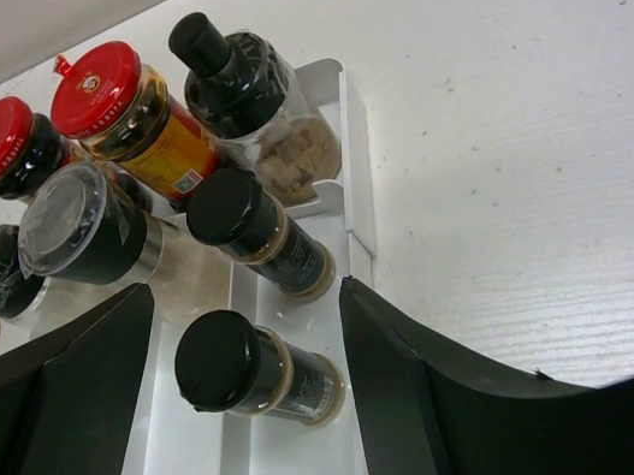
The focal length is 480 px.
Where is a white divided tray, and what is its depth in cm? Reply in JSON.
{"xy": [206, 463], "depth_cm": 29.0}
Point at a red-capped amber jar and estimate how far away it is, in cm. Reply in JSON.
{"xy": [116, 106], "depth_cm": 26.1}
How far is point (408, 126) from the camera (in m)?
0.32
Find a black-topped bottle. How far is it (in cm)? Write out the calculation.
Location: (243, 93)
Edge pixels: (218, 136), (289, 68)
Apparent size = √((289 − 218)² + (136 − 68)²) = 98 px
Physical size ≈ 5.5 cm
Distance from the camera = focal length × physical size / apparent size = 480 × 5.5 / 98 = 26.9 cm
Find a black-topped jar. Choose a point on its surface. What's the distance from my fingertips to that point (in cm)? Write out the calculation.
Where the fingertips would meet: at (244, 291), depth ≈ 14.9 cm
Black-topped jar: at (236, 367), depth ≈ 18.5 cm
Forward = object depth − fingertip depth = 18.5 − 14.9 = 3.6 cm
Right of the fingertips ≈ -0.5 cm
Down from the fingertips ≈ 3.4 cm
Total distance = √(forward² + right² + down²) = √(3.6² + (-0.5)² + 3.4²) = 5.0 cm
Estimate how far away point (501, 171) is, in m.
0.28
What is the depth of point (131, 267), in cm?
24.9
